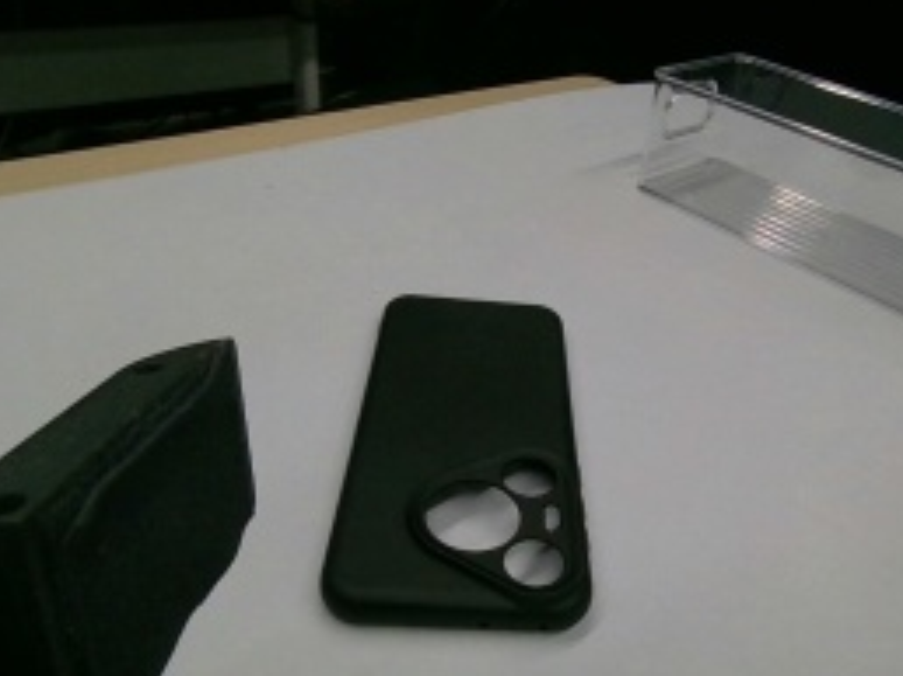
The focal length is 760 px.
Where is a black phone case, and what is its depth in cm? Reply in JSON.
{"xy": [460, 460], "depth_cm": 25.6}
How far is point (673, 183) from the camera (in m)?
0.472
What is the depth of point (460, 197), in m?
0.451
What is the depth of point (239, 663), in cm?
19.8
